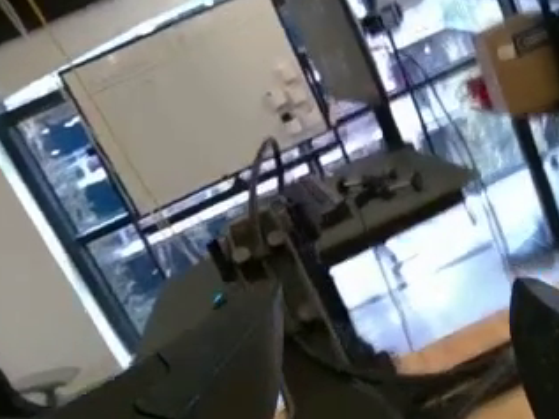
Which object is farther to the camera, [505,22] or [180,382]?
[505,22]

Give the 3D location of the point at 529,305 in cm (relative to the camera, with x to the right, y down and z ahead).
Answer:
(4.3, 1.6, 9.3)

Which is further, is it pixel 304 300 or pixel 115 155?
pixel 115 155

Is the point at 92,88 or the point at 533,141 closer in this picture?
the point at 533,141

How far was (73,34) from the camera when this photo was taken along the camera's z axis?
341.2cm

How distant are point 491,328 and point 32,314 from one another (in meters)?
3.261

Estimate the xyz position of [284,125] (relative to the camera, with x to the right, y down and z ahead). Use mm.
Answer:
(41, -468, 3206)

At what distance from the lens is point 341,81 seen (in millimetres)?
1244

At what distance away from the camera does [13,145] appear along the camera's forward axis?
358.7 centimetres

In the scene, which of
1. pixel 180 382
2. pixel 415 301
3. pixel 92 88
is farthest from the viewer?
pixel 92 88

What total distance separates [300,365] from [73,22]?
3482mm

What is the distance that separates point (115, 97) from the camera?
311.5cm

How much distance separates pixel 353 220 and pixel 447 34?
2.640 meters

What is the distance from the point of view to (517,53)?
212.6cm

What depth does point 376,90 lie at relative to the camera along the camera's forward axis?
3.424ft

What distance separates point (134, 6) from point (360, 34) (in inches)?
105.90

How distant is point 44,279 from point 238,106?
1539 millimetres

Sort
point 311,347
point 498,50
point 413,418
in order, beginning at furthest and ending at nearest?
point 498,50, point 413,418, point 311,347

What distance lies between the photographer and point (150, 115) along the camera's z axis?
10.303ft

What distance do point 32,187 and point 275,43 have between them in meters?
1.707

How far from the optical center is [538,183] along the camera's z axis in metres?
2.625

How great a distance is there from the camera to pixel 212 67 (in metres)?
3.138

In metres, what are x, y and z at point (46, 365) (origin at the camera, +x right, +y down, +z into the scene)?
(-1.358, 0.922, 3.575)
